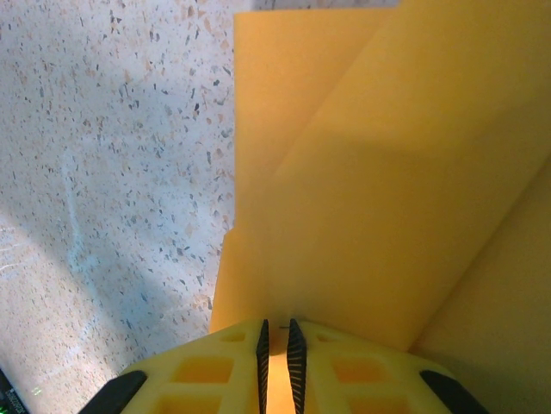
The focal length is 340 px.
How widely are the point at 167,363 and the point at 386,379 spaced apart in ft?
0.14

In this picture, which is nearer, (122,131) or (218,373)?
(218,373)

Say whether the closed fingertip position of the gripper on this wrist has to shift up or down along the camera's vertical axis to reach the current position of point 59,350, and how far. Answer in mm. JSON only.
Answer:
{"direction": "down", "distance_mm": 69}

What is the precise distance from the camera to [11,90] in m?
0.18

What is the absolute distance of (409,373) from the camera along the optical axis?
61mm

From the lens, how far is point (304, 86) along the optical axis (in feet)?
0.24

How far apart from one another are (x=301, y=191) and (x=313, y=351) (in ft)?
0.12

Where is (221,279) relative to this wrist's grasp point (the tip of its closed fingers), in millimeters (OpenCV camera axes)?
(-19, -13, 14)

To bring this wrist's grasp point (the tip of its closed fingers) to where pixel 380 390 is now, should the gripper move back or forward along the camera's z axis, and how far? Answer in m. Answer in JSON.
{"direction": "back", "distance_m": 0.036}

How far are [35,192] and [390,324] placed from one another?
213mm

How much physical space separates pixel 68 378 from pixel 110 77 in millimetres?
237

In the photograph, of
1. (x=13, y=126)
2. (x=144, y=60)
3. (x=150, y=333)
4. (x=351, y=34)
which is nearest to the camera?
(x=351, y=34)

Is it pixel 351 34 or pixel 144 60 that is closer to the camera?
pixel 351 34

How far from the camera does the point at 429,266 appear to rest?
0.07 m

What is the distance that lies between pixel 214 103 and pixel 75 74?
0.272 feet

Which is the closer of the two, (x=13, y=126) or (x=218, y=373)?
(x=218, y=373)

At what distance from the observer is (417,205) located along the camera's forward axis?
0.213 feet

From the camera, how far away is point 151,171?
0.12 m

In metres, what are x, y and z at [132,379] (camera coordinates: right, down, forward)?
(-0.026, 0.030, 0.060)

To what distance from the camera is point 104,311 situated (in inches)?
6.90

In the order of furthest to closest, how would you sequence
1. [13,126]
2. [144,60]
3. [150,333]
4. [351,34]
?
[13,126]
[150,333]
[144,60]
[351,34]

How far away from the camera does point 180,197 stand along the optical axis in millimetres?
111

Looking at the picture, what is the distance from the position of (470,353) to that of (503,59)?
5.3 centimetres

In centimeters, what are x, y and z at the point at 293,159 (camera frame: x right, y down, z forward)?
(0.4, -1.2, 7.9)

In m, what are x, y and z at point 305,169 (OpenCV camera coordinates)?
(0.006, -0.009, 0.077)

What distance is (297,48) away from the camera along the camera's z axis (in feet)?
0.24

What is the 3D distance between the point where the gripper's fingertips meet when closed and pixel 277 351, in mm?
7
